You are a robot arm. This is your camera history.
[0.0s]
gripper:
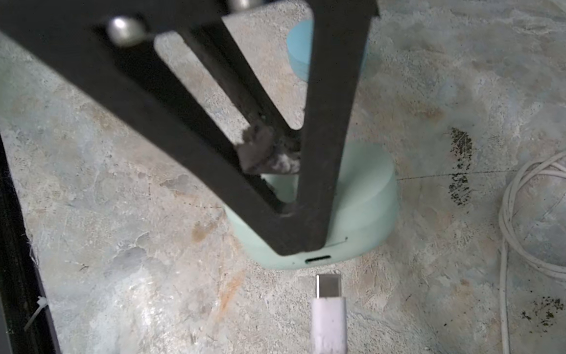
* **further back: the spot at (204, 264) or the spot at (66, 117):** the spot at (66, 117)
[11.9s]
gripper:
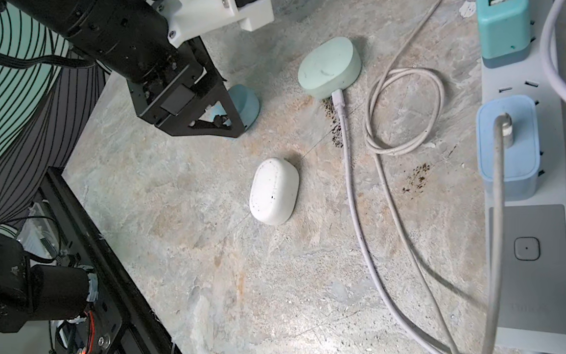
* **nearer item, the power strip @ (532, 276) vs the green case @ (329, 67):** the power strip
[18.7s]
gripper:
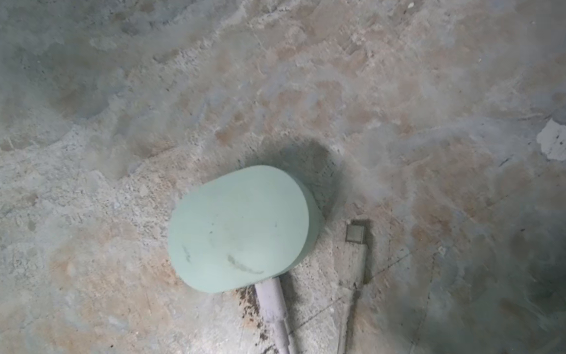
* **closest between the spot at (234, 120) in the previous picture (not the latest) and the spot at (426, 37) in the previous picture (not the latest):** the spot at (426, 37) in the previous picture (not the latest)
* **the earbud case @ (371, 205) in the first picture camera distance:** 9.6 cm
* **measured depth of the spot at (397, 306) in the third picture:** 12.5 cm
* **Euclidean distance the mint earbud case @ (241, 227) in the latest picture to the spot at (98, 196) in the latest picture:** 9.8 cm
